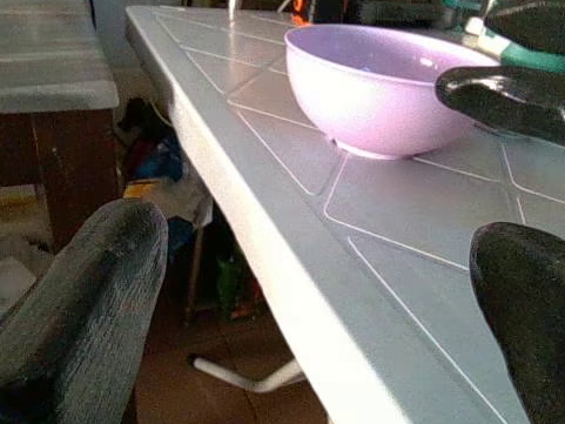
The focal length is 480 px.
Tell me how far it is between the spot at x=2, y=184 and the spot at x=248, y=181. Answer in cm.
About 25.4 cm

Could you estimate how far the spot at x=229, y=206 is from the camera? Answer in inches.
About 11.6 in

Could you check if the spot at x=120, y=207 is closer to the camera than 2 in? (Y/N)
N

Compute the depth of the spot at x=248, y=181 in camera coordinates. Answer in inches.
About 10.8 in

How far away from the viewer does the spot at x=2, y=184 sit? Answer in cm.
About 40.2 cm

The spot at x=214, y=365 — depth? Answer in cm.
About 97.9 cm

